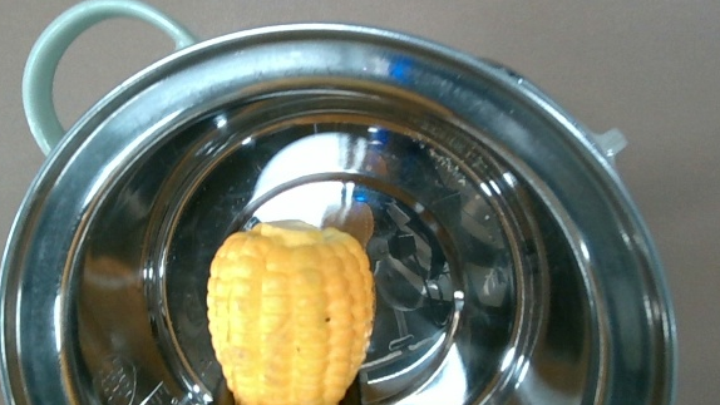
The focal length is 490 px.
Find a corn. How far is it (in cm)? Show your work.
Location: (290, 284)
Edge pixels: (223, 371), (356, 371)
Apparent size = 356 - 223 = 133 px
Actual size ≈ 3.8 cm
Distance = focal length * actual size / apparent size = 490 * 3.8 / 133 = 14.0 cm
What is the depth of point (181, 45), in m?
0.17
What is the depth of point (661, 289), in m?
0.15
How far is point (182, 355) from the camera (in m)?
0.21
